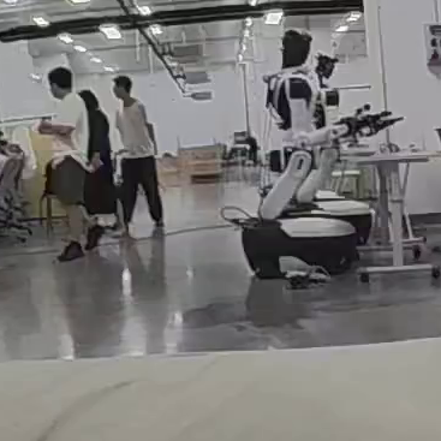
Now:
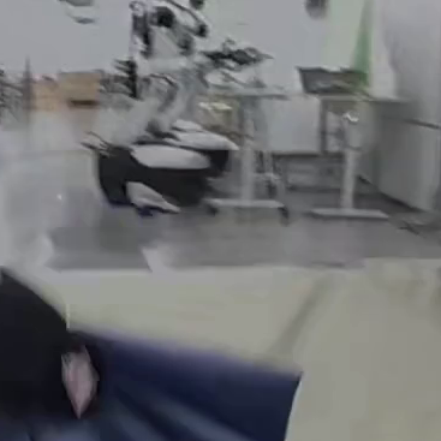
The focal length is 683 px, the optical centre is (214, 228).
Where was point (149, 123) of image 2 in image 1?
[292, 194]
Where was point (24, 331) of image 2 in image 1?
moved
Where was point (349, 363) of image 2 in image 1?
out of view
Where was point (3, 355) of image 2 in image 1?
moved
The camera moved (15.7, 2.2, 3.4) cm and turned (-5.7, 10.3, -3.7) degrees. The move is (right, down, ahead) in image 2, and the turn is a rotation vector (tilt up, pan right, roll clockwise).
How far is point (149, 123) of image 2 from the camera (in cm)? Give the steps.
Same point in image 1: (292, 194)
Lens distortion: small
With the camera's turn undone = (292, 194) rotated by (5.7, -10.3, 3.7) degrees = (173, 127)
Disparity in x = 173 - 149 = 24 px
Pixels from centre = 173 - 214 = -41 px
Depth = (focal length × move right - pixels from centre × move ahead) / disparity = (683 × 15.7 - (-41) × 3.4) / 24 = (10723.1 - (-139.4)) / 24 = 10862.5 / 24 = 452.6 cm
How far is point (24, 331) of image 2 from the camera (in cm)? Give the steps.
Same point in image 1: it moved, so can't triangulate
Depth by eye ≈ 27.6 cm
